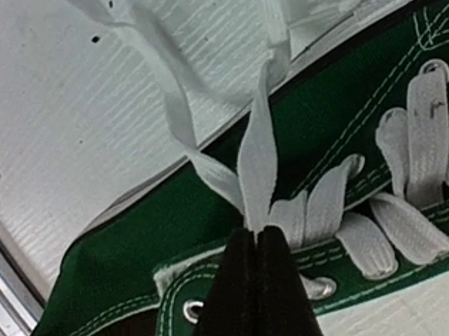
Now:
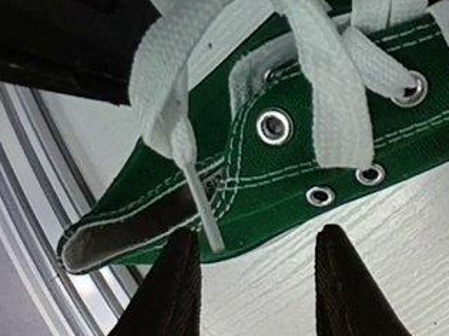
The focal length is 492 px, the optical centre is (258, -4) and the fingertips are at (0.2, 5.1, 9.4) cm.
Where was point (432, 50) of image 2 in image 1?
[340, 264]
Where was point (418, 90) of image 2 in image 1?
[327, 289]
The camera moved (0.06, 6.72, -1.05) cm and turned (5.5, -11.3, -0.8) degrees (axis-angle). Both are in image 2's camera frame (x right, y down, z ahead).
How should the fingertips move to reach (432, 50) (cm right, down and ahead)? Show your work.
Match in image 1: (340, 264)
Lens distortion: too large to triangulate
Depth by eye ≈ 10.9 cm
Right of the camera = (x − centre x) × depth / focal length = (432 − 258) × 10.9 / 492 = 3.9 cm
Down from the camera = (y − centre y) × depth / focal length = (50 − (-4)) × 10.9 / 492 = 1.2 cm
Offset = (right, down, depth) − fingertips = (3.9, 1.2, 10.9) − (0.2, 5.1, 9.4) = (3.7, -3.9, 1.5) cm
If I closed now, would that point be between the fingertips? no
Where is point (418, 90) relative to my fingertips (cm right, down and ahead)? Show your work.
Match in image 1: (327, 289)
Lens distortion: too large to triangulate
Depth by eye ≈ 11.2 cm
Right of the camera ≈ 3.8 cm
Down from the camera ≈ 2.2 cm
Offset = (right, down, depth) − fingertips = (3.8, 2.2, 11.2) − (0.2, 5.1, 9.4) = (3.6, -2.9, 1.8) cm
If I closed now, would that point be between the fingertips? no
